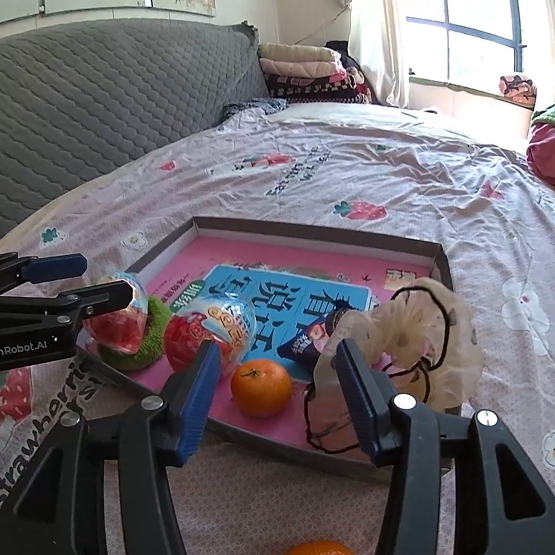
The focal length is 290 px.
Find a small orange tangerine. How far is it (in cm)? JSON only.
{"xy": [260, 386], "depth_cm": 16.2}
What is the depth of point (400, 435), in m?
0.066
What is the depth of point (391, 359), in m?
0.140
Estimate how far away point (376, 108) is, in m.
1.304
